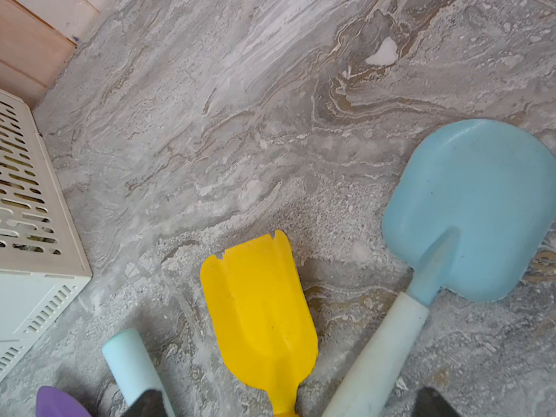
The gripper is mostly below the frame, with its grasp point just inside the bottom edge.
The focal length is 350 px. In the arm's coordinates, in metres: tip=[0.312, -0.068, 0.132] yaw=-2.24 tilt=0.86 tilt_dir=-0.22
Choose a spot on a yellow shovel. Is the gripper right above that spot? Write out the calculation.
Yellow shovel: pixel (264, 327)
Spot straight below the gripper: (385, 367)
Gap right in the image ≈ -0.081 m
Gap up in the image ≈ 0.017 m
Image right, in the arm's axes = (cos(yaw), sin(yaw)) = (cos(-2.24), sin(-2.24)) = (-0.620, -0.784)
Image up, in the arm's axes = (-sin(yaw), cos(yaw)) = (0.784, -0.620)
Move = gap right * image right + gap up * image up = -0.081 * (-0.620, -0.784) + 0.017 * (0.784, -0.620) = (0.064, 0.053) m
Goal = tip + move = (0.312, -0.068) + (0.064, 0.053) = (0.376, -0.015) m
Distance to move = sqrt(0.064^2 + 0.053^2) = 0.083 m
Lined up (within 0.02 m)? 0.083 >= 0.02, so no
